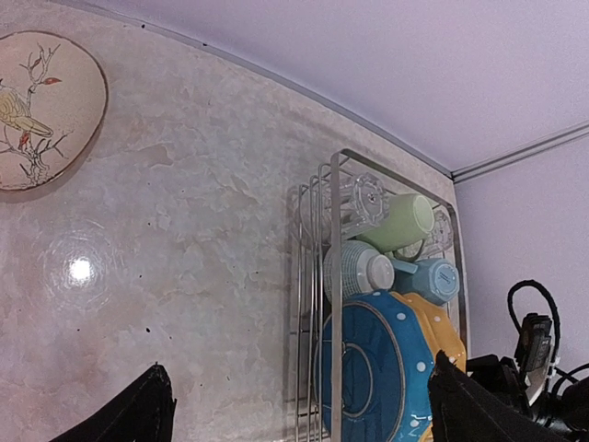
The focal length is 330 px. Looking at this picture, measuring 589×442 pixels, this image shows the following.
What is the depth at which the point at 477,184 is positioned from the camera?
2.831 feet

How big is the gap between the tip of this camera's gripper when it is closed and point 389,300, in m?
0.225

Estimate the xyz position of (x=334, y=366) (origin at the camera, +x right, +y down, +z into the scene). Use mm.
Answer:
(38, 141, 296)

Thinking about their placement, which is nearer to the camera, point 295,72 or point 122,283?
point 122,283

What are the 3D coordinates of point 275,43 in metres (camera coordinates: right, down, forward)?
(-0.032, -0.282, 0.463)

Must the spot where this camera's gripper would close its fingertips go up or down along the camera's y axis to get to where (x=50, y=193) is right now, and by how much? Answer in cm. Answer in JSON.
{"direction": "up", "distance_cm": 7.9}

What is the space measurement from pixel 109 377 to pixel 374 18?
1.837 ft

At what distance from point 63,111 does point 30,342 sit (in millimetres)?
238

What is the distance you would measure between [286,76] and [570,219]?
0.758 metres

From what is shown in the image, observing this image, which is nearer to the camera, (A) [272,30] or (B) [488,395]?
(B) [488,395]

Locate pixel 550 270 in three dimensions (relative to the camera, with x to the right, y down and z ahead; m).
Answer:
(0.648, 0.124, 0.643)

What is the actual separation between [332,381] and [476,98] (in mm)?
600

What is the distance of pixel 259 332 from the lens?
14.65 inches

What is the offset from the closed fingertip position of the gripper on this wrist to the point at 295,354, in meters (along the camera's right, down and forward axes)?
(-0.001, 0.119, 0.301)

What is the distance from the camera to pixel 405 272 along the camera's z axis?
1.482 feet

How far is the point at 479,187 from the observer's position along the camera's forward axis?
85.6 centimetres

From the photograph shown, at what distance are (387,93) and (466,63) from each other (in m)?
0.165

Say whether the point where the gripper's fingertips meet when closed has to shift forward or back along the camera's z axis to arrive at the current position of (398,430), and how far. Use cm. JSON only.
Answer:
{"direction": "forward", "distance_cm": 13.6}

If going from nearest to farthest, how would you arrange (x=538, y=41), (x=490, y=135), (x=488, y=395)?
(x=488, y=395)
(x=538, y=41)
(x=490, y=135)

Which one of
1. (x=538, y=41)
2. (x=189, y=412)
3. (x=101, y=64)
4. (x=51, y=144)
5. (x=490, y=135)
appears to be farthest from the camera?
(x=490, y=135)

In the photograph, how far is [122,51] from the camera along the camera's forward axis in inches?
13.47

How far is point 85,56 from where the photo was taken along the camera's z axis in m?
0.285

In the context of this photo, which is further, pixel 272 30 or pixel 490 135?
pixel 490 135

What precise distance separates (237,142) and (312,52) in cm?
20.8

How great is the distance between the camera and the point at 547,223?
26.41 inches

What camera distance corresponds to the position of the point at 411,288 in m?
0.436

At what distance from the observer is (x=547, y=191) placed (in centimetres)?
68.1
